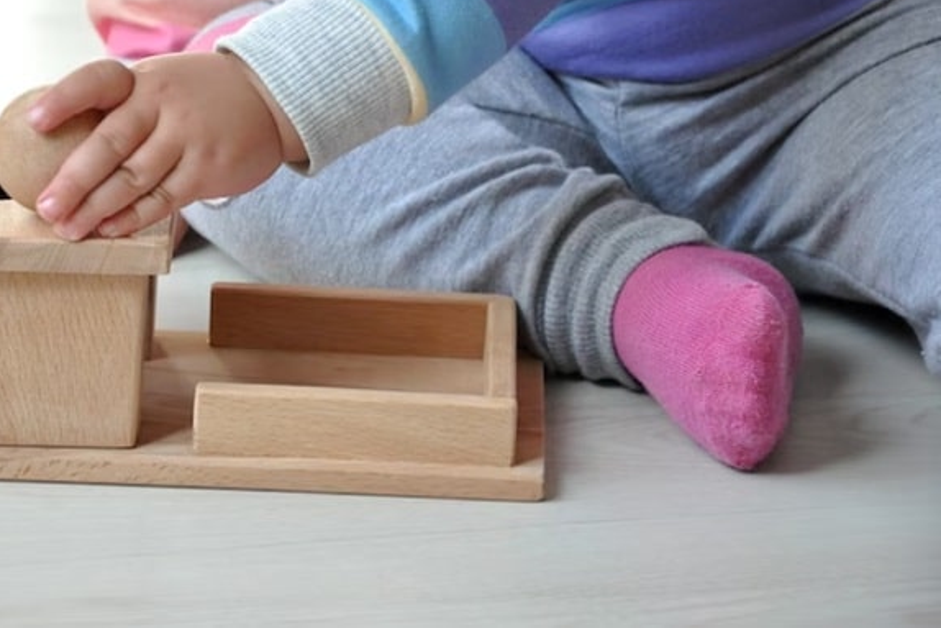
Query: What depth does the camera see the point at <238, 136> at?
Result: 115.2 cm
Query: How far does the camera sit from the pink sock?
Result: 119.3 cm
Query: The point at <633, 51> to the wooden base tray near <212, 469>, how far?
Result: 28.2 cm
Query: What's the distance between the pink sock near <713, 346> and the ribbed cuff near <327, 71>?
Result: 16.8 cm
Query: Checking: how far is the wooden ball near <33, 148> from the wooden box near <94, 361>?
Result: 7.5 cm
